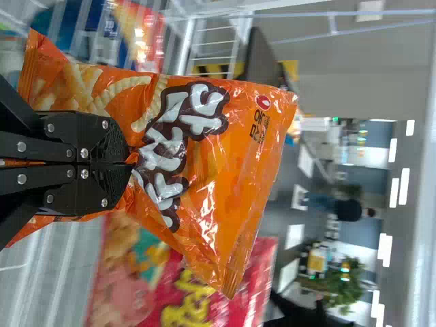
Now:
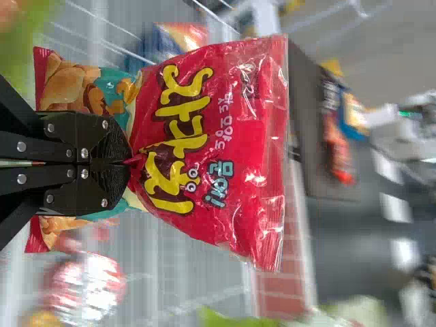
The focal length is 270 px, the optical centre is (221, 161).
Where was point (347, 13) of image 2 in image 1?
[321, 22]
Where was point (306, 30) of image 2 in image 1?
[280, 21]
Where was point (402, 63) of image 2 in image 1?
[349, 87]
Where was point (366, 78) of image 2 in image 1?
[316, 89]
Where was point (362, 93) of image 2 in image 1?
[308, 100]
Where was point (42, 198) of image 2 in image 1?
on the gripper
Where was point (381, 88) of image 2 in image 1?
[325, 101]
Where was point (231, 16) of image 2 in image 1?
[199, 17]
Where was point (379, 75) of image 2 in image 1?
[328, 90]
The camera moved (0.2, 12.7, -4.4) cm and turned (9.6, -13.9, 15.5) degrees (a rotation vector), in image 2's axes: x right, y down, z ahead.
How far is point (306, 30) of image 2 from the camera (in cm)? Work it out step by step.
Match in image 1: (280, 21)
Lens distortion: small
With the camera's turn undone = (280, 21) rotated by (-9.6, 13.9, -15.5) degrees = (311, 48)
Parallax in y = 48 - 30 = 18 px
Pixels from centre = 48 - 161 = -113 px
Depth = (focal length * move down - pixels from centre * move ahead) / parallax = (270 * 12.7 - (-113) * (-4.4)) / 18 = (3429 - 497.2) / 18 = 2931.8 / 18 = 162.9 cm
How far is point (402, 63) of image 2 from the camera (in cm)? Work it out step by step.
Match in image 1: (349, 87)
Lens distortion: small
With the camera's turn undone = (349, 87) rotated by (-9.6, 13.9, -15.5) degrees = (410, 83)
Parallax in y = 83 - 63 = 20 px
Pixels from centre = 83 - 161 = -78 px
Depth = (focal length * move down - pixels from centre * move ahead) / parallax = (270 * 12.7 - (-78) * (-4.4)) / 20 = (3429 - 343.2) / 20 = 3085.8 / 20 = 154.3 cm
